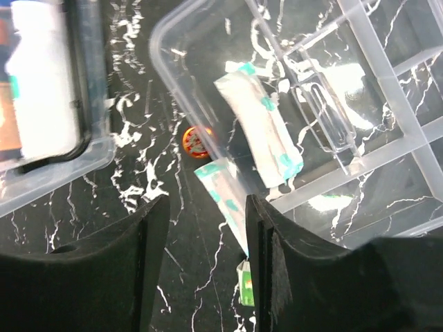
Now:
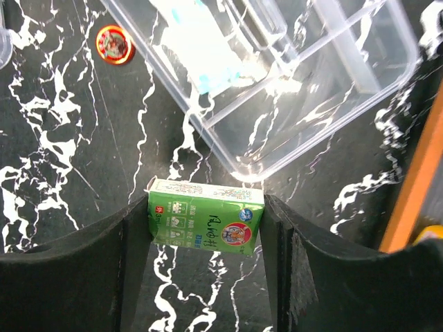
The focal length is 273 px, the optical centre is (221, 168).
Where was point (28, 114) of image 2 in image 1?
[125, 200]
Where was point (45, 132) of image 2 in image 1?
hidden
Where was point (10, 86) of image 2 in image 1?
[112, 177]
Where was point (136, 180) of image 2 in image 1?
[217, 258]
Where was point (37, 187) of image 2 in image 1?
hidden
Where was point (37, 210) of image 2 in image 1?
hidden
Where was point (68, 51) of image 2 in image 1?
[159, 147]
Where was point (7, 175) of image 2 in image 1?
hidden
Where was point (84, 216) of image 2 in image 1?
[169, 286]
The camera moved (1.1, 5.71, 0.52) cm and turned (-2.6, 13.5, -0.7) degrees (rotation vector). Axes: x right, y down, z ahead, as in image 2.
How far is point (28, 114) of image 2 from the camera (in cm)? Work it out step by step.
In image 1: (125, 200)
Lens distortion: small
Corrected for the turn = (125, 200) rotated by (2.6, -13.5, 0.7) degrees = (45, 189)
Parallax in y = 189 - 114 = 75 px
Pixels from centre = 189 - 168 = 21 px
Depth = (focal length * move down - pixels from centre * move ahead) / parallax = (273 * 5.71 - 21 * 0.52) / 75 = (1558.83 - 10.92) / 75 = 1547.91 / 75 = 20.6 cm
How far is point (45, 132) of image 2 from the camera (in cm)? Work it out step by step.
In image 1: hidden, so can't triangulate
Depth by eye ~ 21.0 cm
